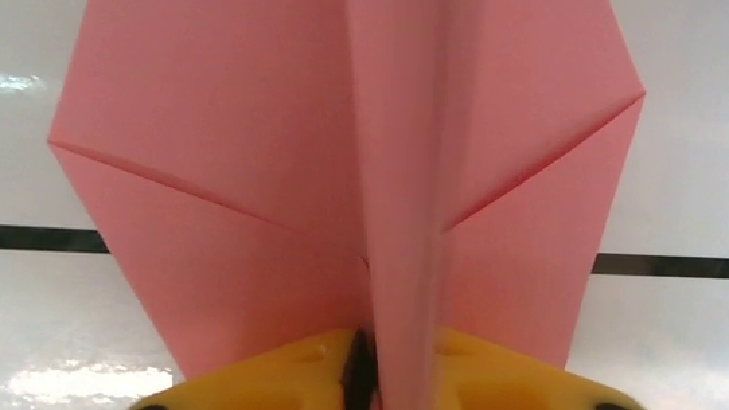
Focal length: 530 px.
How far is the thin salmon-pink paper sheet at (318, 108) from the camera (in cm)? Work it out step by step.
Physical span ≈ 9.1 cm
Endpoints: (77, 44), (614, 188)
Span in the image = √((614 − 77)² + (188 − 44)²) = 556 px
Distance from the camera = focal length × physical span ÷ span in the image = 530 × 9.1 ÷ 556 = 8.7 cm
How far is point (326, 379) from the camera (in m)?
0.070
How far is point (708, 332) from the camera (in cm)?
10.1
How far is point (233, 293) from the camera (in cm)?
8.7
